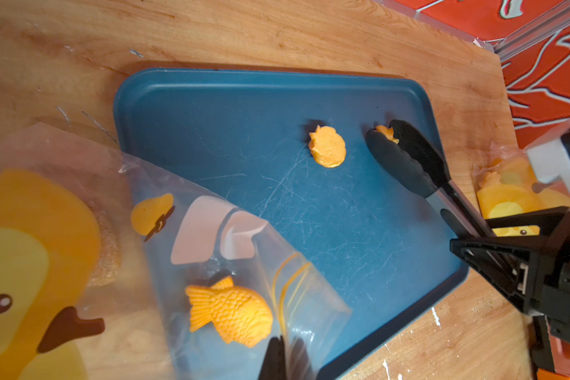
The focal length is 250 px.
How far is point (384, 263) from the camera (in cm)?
28.0
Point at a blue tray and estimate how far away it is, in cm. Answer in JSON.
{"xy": [238, 112], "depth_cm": 21.9}
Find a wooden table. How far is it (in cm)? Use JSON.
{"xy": [48, 56], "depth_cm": 16.4}
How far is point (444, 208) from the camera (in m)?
0.265
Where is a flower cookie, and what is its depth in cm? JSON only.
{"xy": [388, 133], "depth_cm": 28.3}
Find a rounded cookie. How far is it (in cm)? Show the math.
Position in the image: (327, 147)
Edge pixels: (313, 131), (341, 163)
Span in pixels = sqrt((341 - 313)**2 + (163 - 131)**2) = 43 px
True span ~ 4.0 cm
Depth = focal length * true span / span in pixels = 250 * 4.0 / 43 = 23.3 cm
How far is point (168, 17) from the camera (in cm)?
20.5
